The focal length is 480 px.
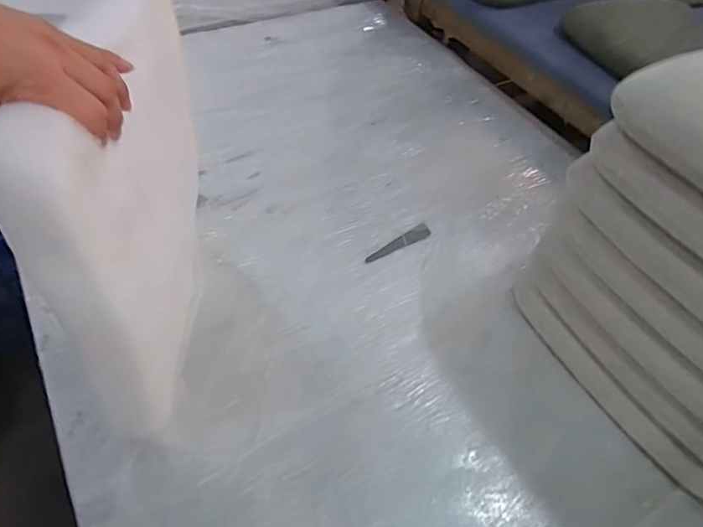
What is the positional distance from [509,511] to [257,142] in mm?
884

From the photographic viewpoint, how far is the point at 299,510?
24.68 inches

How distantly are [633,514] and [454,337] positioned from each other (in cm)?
34.0

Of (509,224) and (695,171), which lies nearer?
(695,171)

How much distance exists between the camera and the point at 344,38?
1.39 m

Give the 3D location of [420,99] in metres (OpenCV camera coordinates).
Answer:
(0.180, -0.429, 1.254)

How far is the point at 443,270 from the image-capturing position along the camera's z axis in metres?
0.90

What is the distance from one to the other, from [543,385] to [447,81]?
2.921 ft

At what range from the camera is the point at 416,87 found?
1279mm

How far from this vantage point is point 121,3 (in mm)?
489

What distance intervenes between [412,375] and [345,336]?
0.13m

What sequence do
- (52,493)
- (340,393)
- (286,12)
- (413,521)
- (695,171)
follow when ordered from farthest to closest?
(286,12) > (52,493) > (340,393) > (413,521) > (695,171)

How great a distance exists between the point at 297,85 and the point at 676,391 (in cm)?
105.7

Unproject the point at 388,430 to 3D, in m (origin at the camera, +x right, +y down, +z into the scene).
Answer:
(0.054, 0.245, 0.701)

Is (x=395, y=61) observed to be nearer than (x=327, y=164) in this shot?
No

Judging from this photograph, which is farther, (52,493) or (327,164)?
(52,493)

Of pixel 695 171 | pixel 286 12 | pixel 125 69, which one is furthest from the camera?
pixel 286 12

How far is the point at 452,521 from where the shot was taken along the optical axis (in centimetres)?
63.1

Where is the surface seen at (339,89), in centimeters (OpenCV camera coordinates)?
(-3.0, -45.2, 124.7)

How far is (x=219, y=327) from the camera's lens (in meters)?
0.79

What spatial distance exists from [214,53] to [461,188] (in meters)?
0.80

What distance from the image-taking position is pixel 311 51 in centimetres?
134.1

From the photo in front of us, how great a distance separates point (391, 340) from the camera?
79.7 cm
